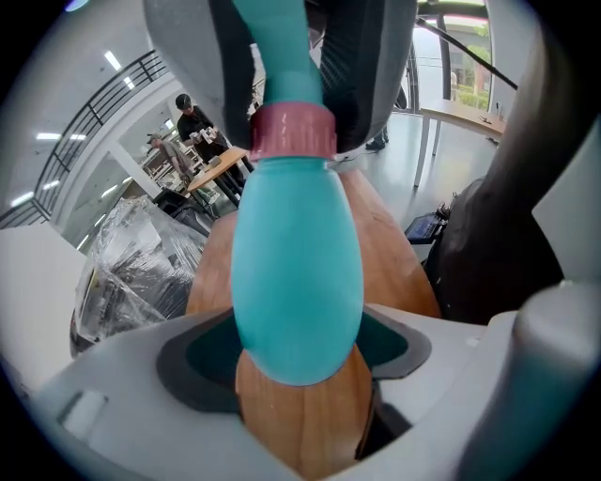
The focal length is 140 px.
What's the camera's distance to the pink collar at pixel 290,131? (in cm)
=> 4.5
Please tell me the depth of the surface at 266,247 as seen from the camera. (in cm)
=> 5.2
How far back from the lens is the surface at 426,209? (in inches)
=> 38.7
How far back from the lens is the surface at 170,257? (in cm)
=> 43.3
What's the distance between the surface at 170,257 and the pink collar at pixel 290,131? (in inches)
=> 25.2
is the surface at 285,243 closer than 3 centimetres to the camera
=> no
